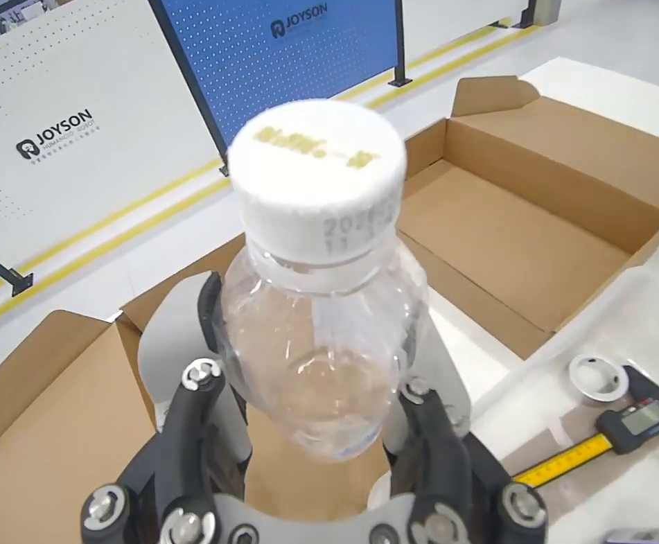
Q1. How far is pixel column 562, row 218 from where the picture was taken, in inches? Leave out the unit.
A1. 17.3

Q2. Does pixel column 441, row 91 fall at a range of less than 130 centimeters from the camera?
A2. No.

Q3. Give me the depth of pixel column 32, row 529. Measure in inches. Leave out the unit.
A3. 10.4

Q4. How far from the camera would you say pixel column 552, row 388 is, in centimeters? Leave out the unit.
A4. 30.4

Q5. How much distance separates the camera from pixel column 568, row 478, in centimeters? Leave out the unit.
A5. 25.4

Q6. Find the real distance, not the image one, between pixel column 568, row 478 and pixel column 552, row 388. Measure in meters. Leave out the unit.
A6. 0.081

